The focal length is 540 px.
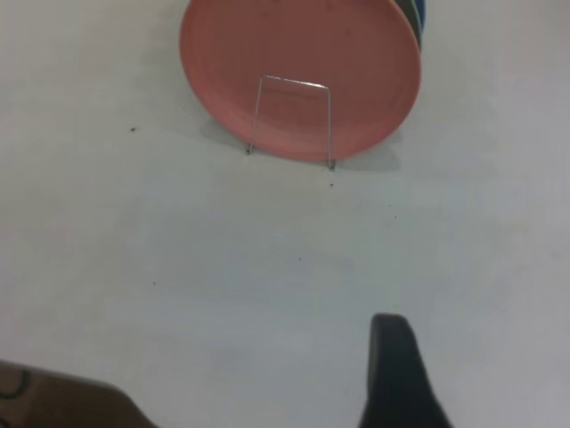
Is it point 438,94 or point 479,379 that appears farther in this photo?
point 438,94

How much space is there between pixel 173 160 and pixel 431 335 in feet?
0.931

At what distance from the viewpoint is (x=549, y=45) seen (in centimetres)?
61.3

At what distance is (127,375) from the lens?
1.370 feet

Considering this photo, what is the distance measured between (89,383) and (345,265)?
224 millimetres

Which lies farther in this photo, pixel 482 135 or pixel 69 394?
pixel 482 135

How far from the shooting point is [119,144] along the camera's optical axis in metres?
0.531

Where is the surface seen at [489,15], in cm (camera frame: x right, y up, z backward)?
(24.3, 23.6, -63.6)

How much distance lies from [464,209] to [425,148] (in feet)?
0.246

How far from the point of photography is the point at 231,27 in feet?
1.553

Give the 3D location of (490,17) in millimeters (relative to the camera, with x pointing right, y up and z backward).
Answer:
(243, 234, -634)

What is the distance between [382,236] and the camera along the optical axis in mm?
483

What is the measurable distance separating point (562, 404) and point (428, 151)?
0.816ft

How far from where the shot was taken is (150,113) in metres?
0.553

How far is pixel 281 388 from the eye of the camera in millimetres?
413

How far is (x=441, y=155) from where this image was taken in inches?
20.90

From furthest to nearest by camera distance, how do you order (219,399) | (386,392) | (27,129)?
(27,129) > (219,399) > (386,392)

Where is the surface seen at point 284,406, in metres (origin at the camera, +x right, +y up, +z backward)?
(0.003, -0.140, -0.407)

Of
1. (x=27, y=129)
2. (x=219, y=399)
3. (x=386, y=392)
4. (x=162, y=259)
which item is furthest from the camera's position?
(x=27, y=129)

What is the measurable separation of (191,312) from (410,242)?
19.9 cm

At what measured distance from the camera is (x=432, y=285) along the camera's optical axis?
0.459 meters

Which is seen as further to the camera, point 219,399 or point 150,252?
point 150,252

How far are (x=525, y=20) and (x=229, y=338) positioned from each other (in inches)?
19.76
